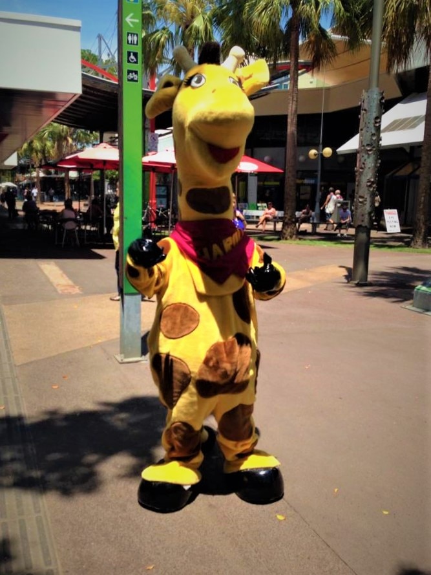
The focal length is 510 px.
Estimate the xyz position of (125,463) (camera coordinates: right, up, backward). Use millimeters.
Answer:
(-601, -1176, -3416)

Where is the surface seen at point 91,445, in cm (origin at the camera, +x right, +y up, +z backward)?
(-89, -113, -365)

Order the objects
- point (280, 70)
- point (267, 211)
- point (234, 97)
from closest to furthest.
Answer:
point (234, 97)
point (267, 211)
point (280, 70)

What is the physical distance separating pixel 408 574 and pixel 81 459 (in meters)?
2.11

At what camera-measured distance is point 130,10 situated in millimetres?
4543

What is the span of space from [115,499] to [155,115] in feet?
7.45

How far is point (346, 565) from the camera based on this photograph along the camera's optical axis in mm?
2488

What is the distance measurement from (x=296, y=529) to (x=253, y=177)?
30.9m

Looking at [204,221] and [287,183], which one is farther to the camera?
[287,183]

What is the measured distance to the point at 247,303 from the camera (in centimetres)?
288

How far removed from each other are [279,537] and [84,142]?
4937 centimetres

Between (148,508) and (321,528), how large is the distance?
965 millimetres

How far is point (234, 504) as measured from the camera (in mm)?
2977

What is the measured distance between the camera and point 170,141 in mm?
31250

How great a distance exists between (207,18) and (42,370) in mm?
16517

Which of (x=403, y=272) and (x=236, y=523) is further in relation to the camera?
(x=403, y=272)

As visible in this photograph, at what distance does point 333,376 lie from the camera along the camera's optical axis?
5.02 meters

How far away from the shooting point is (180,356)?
8.86 ft

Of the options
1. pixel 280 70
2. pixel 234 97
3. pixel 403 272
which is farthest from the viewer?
pixel 280 70

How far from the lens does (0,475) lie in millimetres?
3199

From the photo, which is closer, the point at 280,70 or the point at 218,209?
the point at 218,209

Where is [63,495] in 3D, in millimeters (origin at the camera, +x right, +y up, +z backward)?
(-901, -1234, -3027)

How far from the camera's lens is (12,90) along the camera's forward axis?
417 inches
